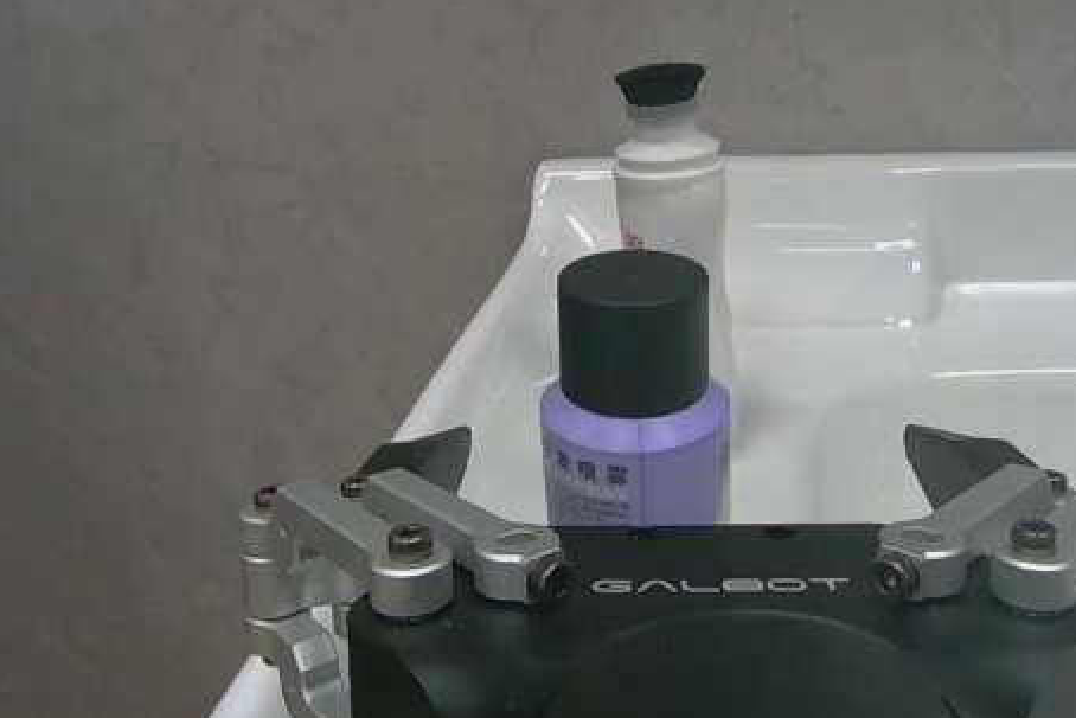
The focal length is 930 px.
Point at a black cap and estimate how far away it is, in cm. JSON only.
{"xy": [629, 302], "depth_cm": 18.8}
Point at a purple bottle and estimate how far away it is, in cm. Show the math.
Position in the image: (633, 408)
Edges: (548, 387), (724, 387)
Size in the image = 724 - 548 = 176 px
Actual size ≈ 3.9 cm
Distance from the camera = focal length * actual size / size in the image = 930 * 3.9 / 176 = 20.6 cm
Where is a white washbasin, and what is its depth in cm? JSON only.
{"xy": [1046, 302], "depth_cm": 47.3}
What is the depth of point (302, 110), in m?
0.520
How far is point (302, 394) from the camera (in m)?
0.588
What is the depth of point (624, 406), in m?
0.190
